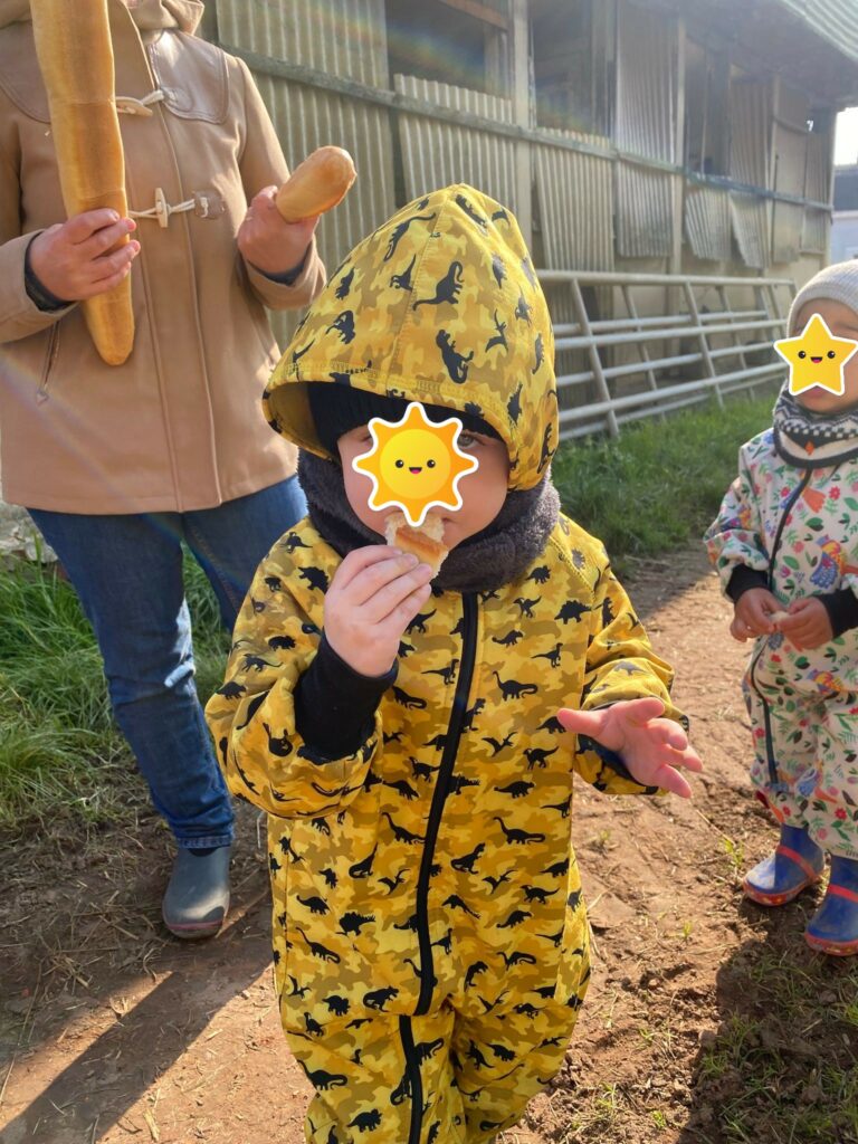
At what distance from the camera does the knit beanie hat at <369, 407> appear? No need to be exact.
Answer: It's 96 cm away.
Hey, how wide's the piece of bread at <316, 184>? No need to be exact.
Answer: Somewhere near 5 cm.
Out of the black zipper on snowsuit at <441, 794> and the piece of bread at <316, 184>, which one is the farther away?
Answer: The piece of bread is further away.
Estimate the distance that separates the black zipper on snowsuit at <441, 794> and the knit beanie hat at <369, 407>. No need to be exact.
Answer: Around 33 cm, point to point.
